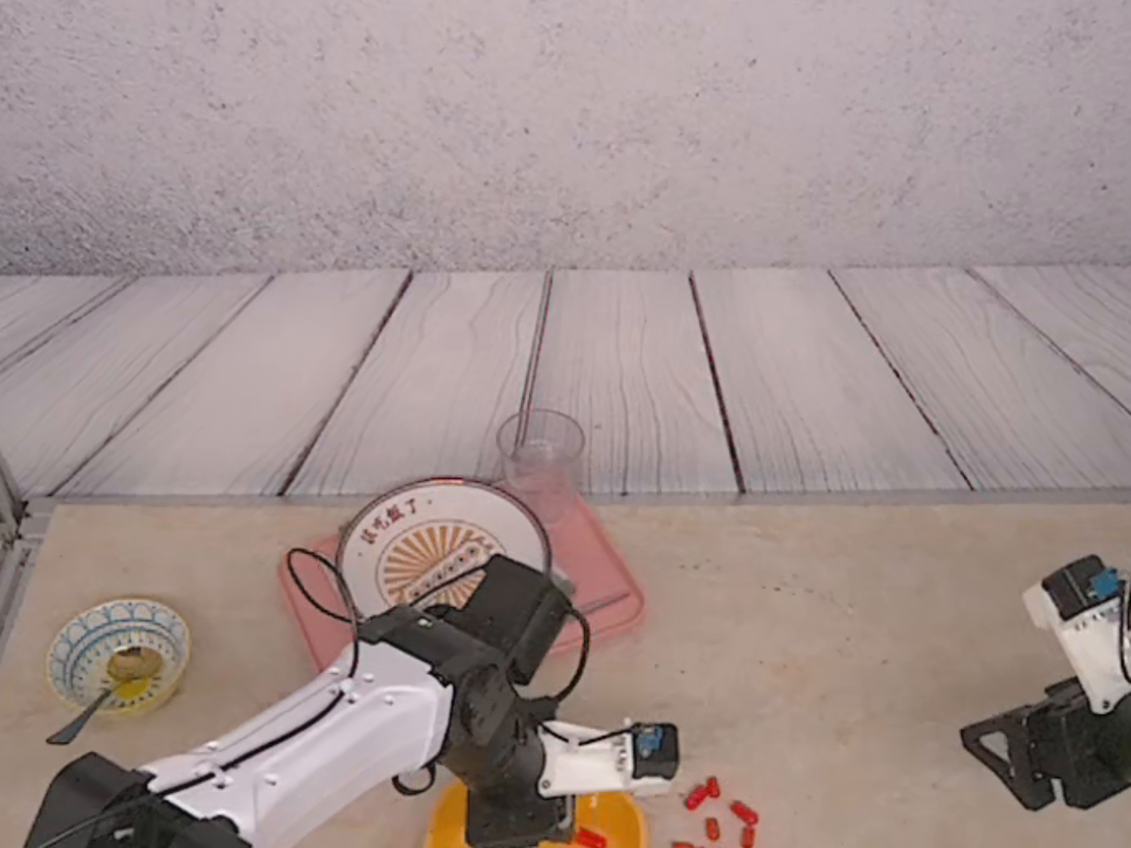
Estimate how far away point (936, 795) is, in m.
1.023
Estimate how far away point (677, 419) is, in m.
1.204
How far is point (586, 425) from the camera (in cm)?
120.2
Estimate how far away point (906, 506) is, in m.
1.235
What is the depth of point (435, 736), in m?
0.663
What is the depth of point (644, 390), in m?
1.178
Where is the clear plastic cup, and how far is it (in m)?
(541, 450), 1.223 m
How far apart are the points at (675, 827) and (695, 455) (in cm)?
40.6
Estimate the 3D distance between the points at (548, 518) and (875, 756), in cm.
37.8
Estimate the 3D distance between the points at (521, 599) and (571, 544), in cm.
43.7
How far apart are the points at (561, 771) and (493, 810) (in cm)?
5.2
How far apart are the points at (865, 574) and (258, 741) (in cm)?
76.1
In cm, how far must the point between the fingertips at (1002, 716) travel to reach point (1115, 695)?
10.4
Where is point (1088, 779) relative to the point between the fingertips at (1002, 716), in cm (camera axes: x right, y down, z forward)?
1.5, 2.9, -10.1
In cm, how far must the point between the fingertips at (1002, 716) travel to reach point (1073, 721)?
10.8
